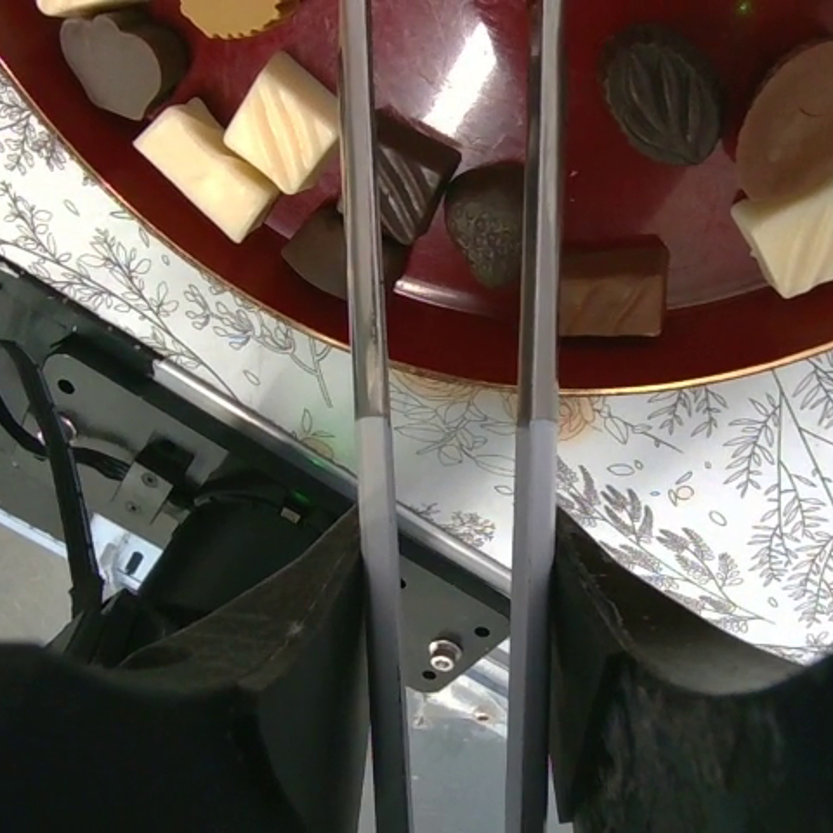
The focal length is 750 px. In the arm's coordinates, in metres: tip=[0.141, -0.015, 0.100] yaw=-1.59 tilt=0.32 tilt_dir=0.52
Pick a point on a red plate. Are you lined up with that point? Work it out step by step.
Red plate: pixel (448, 42)
Where the gripper would land: (511, 323)
Error right in the picture ≈ -0.018 m
Error up in the picture ≈ 0.073 m
Picture right, in the arm's axes = (cos(yaw), sin(yaw)) = (cos(-1.59), sin(-1.59)) = (-0.019, -1.000)
Picture up, in the arm's axes = (-sin(yaw), cos(yaw)) = (1.000, -0.019)
Move = error right × picture right + error up × picture up = -0.018 × (-0.019, -1.000) + 0.073 × (1.000, -0.019) = (0.073, 0.017) m
Target = tip + move = (0.141, -0.015) + (0.073, 0.017) = (0.214, 0.002) m
Distance to move = √(0.073² + 0.017²) = 0.075 m
Lined up (within 0.02 m)? 0.075 ≥ 0.02, so no
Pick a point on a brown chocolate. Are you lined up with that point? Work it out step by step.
Brown chocolate: pixel (611, 282)
Where the gripper would land: (511, 323)
Error right in the picture ≈ 0.027 m
Error up in the picture ≈ 0.018 m
Picture right, in the arm's axes = (cos(yaw), sin(yaw)) = (cos(-1.59), sin(-1.59)) = (-0.019, -1.000)
Picture up, in the arm's axes = (-sin(yaw), cos(yaw)) = (1.000, -0.019)
Move = error right × picture right + error up × picture up = 0.027 × (-0.019, -1.000) + 0.018 × (1.000, -0.019) = (0.017, -0.027) m
Target = tip + move = (0.141, -0.015) + (0.017, -0.027) = (0.158, -0.042) m
Distance to move = √(0.017² + (-0.027)²) = 0.032 m
Lined up (within 0.02 m)? 0.032 ≥ 0.02, so no
